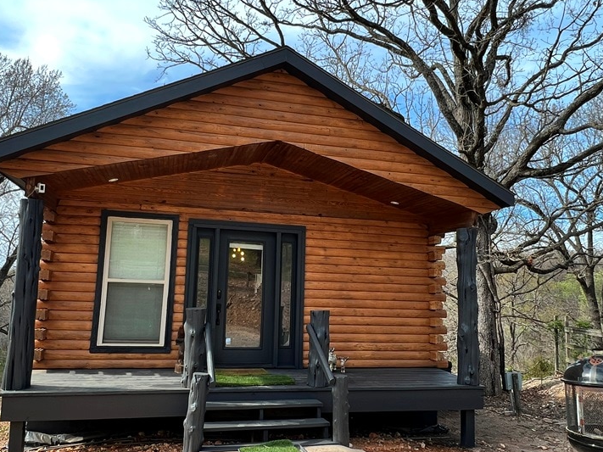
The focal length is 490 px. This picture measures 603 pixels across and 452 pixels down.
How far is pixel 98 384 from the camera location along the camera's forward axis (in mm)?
5911

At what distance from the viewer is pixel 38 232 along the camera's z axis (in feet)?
18.5

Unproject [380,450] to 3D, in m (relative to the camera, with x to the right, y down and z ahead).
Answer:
(0.99, 2.83, 6.25)

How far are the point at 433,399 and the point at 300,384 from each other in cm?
177

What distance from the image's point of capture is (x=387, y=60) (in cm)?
1381

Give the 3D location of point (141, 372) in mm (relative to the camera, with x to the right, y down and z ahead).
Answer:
(-2257, 2063, 6881)

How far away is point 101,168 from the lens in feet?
20.6

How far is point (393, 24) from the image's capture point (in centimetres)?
1265

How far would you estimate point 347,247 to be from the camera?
328 inches

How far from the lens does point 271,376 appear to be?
6.89m

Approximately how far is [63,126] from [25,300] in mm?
2009

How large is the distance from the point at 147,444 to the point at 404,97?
36.9 feet

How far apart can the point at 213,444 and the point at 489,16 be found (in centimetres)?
1027

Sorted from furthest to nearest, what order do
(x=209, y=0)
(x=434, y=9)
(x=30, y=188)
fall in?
(x=209, y=0), (x=434, y=9), (x=30, y=188)

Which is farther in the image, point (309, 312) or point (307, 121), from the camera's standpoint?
point (309, 312)

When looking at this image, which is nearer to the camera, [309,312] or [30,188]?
[30,188]

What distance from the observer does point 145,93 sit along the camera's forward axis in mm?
5871

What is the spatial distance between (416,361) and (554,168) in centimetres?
547

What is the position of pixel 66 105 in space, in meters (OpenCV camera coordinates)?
(-9.23, -4.73, 19.16)

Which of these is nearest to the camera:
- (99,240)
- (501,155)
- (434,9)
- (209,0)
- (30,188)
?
(30,188)

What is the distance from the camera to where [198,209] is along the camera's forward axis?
7.70 meters

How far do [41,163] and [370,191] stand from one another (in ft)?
15.8
